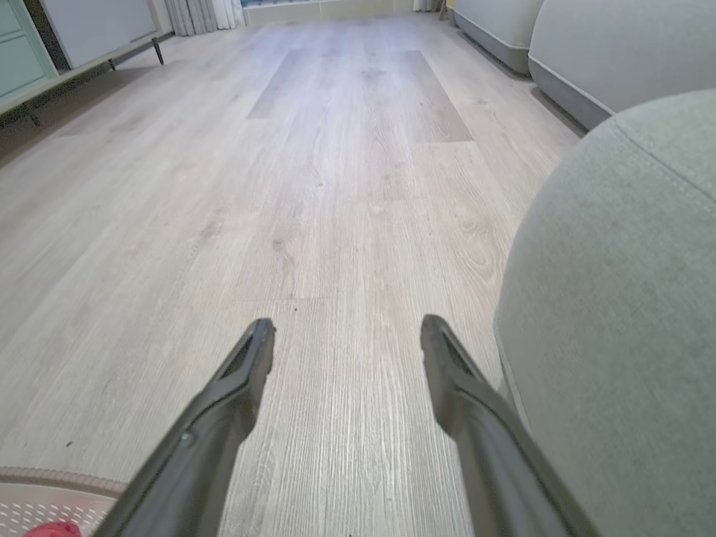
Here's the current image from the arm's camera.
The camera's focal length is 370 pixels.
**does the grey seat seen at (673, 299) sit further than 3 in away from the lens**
yes

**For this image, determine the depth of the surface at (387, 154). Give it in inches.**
41.9 in

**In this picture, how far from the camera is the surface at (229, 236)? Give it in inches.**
31.6 in

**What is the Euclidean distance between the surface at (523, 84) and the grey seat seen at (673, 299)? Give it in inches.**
59.7 in

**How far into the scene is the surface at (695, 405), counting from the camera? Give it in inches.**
6.4 in

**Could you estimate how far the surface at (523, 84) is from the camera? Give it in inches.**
56.3 in

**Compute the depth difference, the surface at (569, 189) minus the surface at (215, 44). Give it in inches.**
-89.3 in

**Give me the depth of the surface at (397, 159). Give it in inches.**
40.8 in

